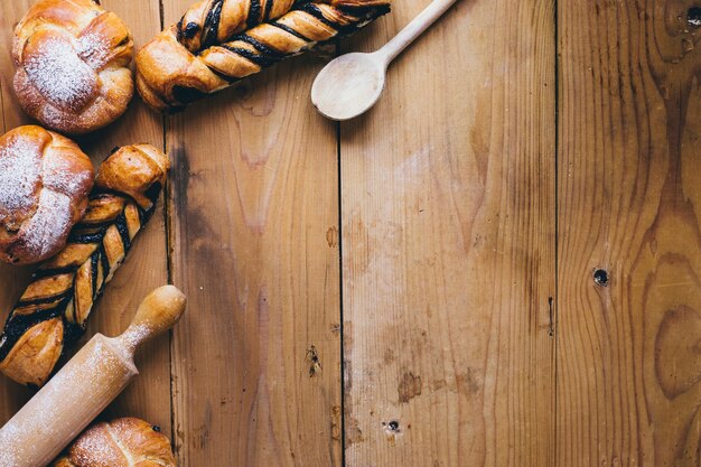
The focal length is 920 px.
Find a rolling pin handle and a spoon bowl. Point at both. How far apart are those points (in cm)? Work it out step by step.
Rolling pin handle: at (155, 316), depth: about 79.3 cm
Spoon bowl: at (348, 85), depth: about 81.9 cm
Offset in the image plane: about 26.4 cm
Depth offset = 81.9 - 79.3 = 2.6 cm
Straight-line distance = sqrt(offset in the image plane^2 + depth offset^2) = sqrt(26.4^2 + 2.6^2) = 26.5 cm
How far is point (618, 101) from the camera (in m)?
0.84
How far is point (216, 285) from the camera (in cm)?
84.2
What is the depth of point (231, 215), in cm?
84.1
